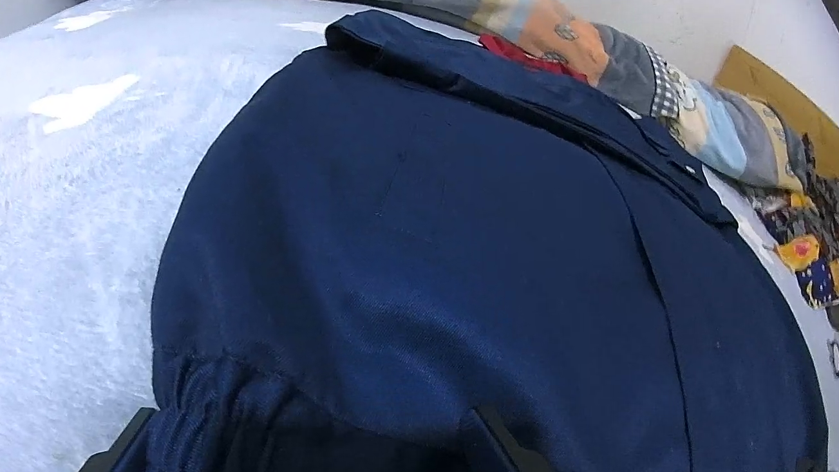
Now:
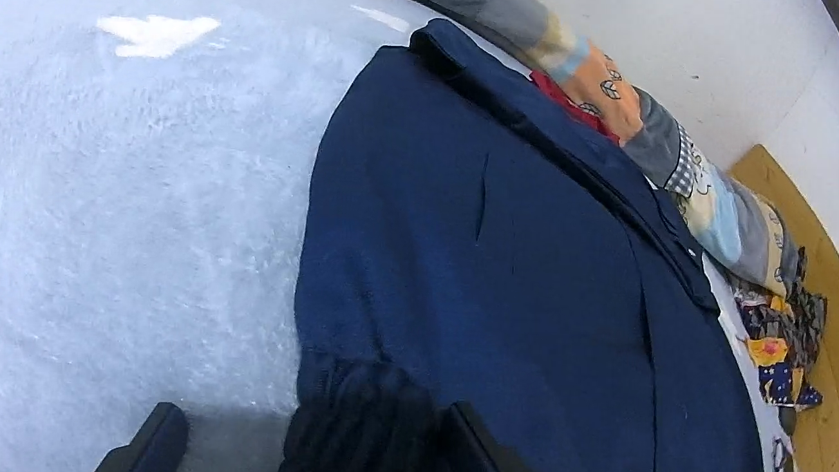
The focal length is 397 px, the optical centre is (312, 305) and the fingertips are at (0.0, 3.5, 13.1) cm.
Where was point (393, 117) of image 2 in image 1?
[291, 115]
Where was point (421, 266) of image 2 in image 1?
[301, 248]
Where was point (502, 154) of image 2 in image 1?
[434, 119]
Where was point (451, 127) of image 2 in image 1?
[362, 108]
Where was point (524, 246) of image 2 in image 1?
[453, 203]
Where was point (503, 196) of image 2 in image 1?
[431, 160]
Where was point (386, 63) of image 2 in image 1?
[299, 66]
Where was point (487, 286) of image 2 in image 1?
[396, 252]
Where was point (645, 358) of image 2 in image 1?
[652, 295]
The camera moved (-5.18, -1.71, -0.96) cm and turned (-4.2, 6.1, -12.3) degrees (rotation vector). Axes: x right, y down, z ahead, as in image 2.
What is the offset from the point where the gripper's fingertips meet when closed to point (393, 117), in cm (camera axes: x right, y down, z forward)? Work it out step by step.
Same point in image 1: (291, 115)
Lens distortion: significant, but it mostly cancels in the depth
Corrected for the turn = (291, 115) rotated by (4.2, -6.1, 12.3) degrees = (293, 72)
Disparity in x = 293 − 393 = -100 px
Pixels from centre = 293 − 312 = -19 px
Depth = (focal length × move right − pixels from centre × move ahead) ÷ disparity = (397 × (-5.18) − (-19) × (-0.96)) ÷ (-100) = (-2056.46 − 18.24) ÷ (-100) = -2074.7 ÷ (-100) = 20.7 cm
Right of the camera ≈ 4.6 cm
Down from the camera ≈ -10.8 cm
From the fingertips = (right, down, depth) − fingertips = (4.6, -10.8, 20.7) − (0.0, 3.5, 13.1) = (4.6, -14.3, 7.6) cm
Between the fingers? no
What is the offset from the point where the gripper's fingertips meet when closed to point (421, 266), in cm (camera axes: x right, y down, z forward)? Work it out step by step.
Same point in image 1: (301, 248)
Lens distortion: small
Corrected for the turn = (301, 248) rotated by (4.2, -6.1, 12.3) degrees = (274, 212)
Disparity in x = 274 − 421 = -147 px
Pixels from centre = 274 − 312 = -38 px
Depth = (focal length × move right − pixels from centre × move ahead) ÷ disparity = (397 × (-5.18) − (-38) × (-0.96)) ÷ (-147) = (-2056.46 − 36.48) ÷ (-147) = -2092.94 ÷ (-147) = 14.2 cm
Right of the camera = (x − centre x) × depth ÷ focal length = (421 − 312) × 14.2 ÷ 397 = 3.9 cm
Down from the camera = (y − centre y) × depth ÷ focal length = (266 − 305) × 14.2 ÷ 397 = -1.4 cm
From the fingertips = (right, down, depth) − fingertips = (3.9, -1.4, 14.2) − (0.0, 3.5, 13.1) = (3.9, -4.9, 1.1) cm
Between the fingers? no
